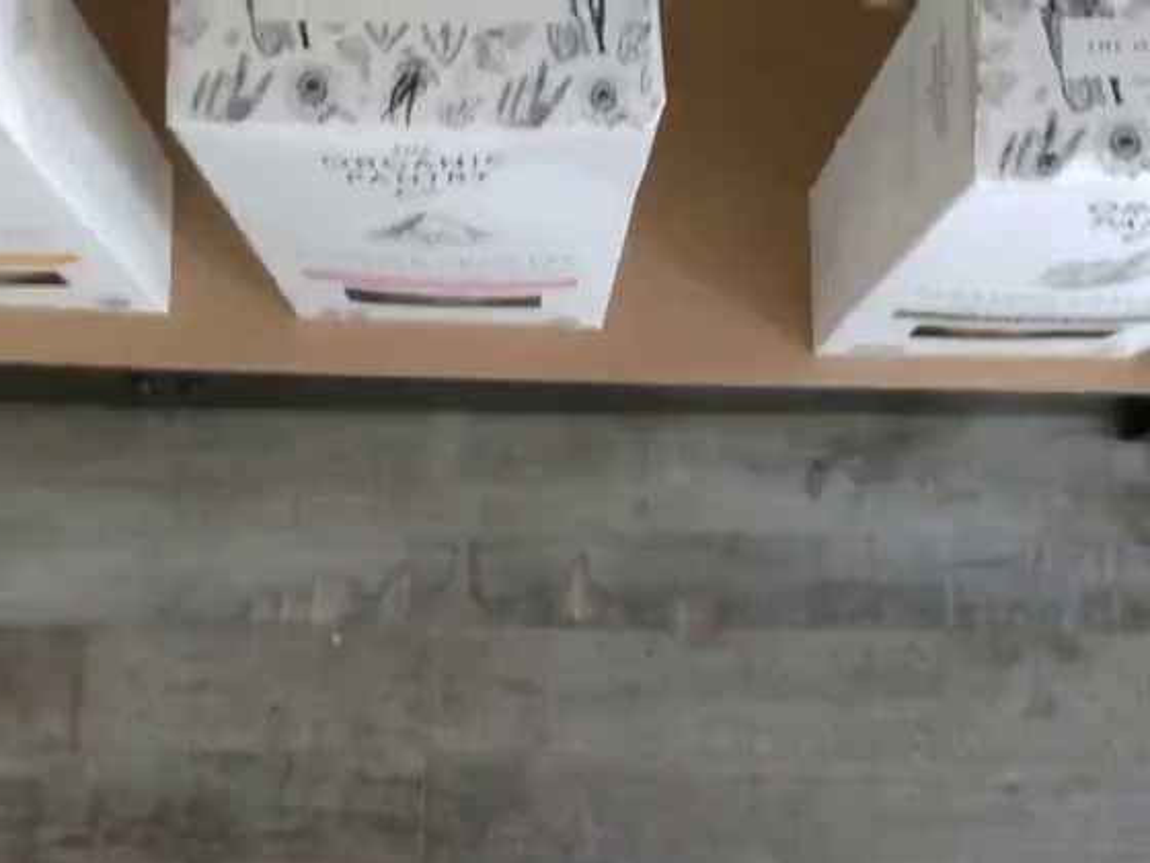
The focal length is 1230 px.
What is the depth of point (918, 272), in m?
0.37
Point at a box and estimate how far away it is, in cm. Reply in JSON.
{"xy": [422, 159], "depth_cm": 31.9}
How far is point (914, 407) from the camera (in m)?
0.55
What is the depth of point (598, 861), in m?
0.52
